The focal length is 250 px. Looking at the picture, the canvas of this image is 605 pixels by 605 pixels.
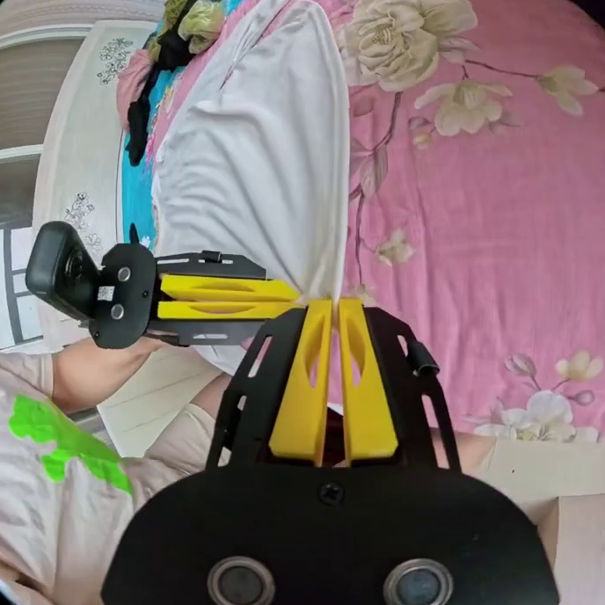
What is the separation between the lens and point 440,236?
0.179 m

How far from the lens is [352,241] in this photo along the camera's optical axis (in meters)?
0.238

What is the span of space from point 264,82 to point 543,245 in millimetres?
402

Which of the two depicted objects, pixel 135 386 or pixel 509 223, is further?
pixel 135 386

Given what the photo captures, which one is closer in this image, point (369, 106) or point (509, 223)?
point (509, 223)

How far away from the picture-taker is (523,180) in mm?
120

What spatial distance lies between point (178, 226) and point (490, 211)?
1.833 feet

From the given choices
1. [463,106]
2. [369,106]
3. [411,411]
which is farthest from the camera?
[369,106]

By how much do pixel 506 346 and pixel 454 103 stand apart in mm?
207

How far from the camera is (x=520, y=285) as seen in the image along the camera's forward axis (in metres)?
0.141

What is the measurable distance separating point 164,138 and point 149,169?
0.245m

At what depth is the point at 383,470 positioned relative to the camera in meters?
0.047

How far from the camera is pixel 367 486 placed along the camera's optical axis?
44 mm

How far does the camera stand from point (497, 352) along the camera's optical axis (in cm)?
16.2

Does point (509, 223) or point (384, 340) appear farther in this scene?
point (509, 223)

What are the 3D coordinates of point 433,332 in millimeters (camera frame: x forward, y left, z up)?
(199, -116, -27)

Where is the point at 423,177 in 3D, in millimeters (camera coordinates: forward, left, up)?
(177, -100, 106)

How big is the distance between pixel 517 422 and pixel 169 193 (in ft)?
2.444

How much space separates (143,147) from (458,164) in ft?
3.555

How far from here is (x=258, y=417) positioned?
0.220 ft

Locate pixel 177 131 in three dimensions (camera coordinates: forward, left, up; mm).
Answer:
(458, 302, 391)

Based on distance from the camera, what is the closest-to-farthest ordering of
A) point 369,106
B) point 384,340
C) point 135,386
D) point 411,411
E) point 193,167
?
point 411,411 < point 384,340 < point 369,106 < point 193,167 < point 135,386

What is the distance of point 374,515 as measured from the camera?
3.9 centimetres
